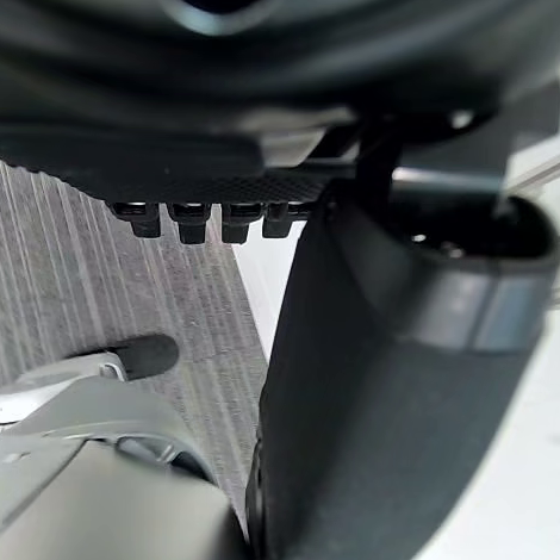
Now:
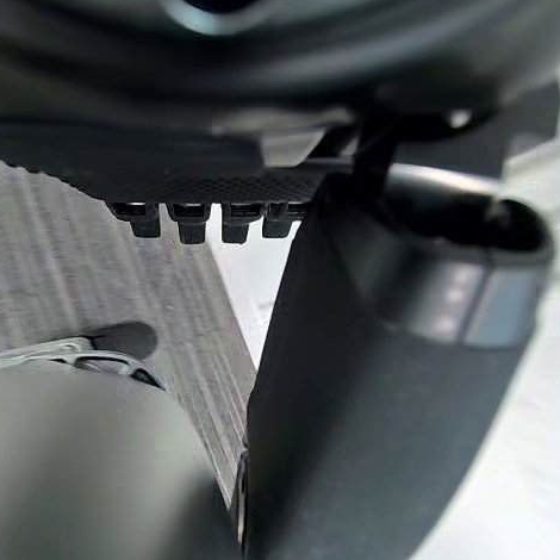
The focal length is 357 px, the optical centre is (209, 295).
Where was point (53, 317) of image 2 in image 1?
[80, 324]
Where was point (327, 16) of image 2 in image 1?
on the gripper
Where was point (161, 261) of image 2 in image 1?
[188, 276]
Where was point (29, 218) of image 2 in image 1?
[66, 228]
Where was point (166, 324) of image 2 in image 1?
[188, 340]
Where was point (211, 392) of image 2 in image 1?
[229, 413]
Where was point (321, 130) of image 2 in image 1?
on the gripper
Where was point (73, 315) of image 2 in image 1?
[99, 323]
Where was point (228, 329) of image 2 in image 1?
[251, 349]
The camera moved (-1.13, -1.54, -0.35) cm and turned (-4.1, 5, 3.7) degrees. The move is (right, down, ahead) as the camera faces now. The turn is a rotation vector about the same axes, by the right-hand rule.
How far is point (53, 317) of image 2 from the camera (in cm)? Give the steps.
Same point in image 1: (80, 324)
Lens distortion: small
With the camera's turn undone = (80, 324) rotated by (4.1, -5, -3.7) degrees = (46, 309)
Disparity in y = 309 - 317 = -8 px, too small to triangulate
Depth by eye ≈ 58.2 cm
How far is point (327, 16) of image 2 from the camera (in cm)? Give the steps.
Same point in image 1: it moves with the camera, so can't triangulate
Depth by eye ≈ 4.0 cm
